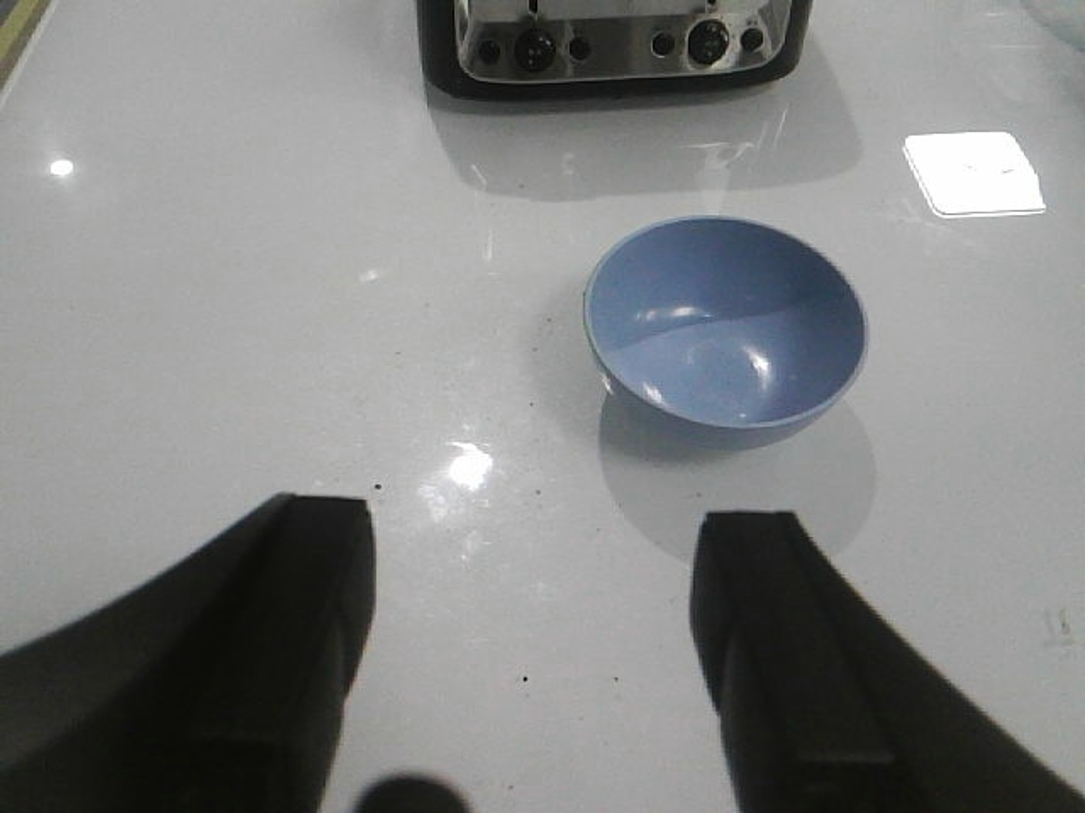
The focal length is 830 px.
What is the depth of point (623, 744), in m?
0.332
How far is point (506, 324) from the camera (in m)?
0.467
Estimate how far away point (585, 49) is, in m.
0.553
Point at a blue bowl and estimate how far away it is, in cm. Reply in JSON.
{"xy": [724, 329], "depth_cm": 45.6}
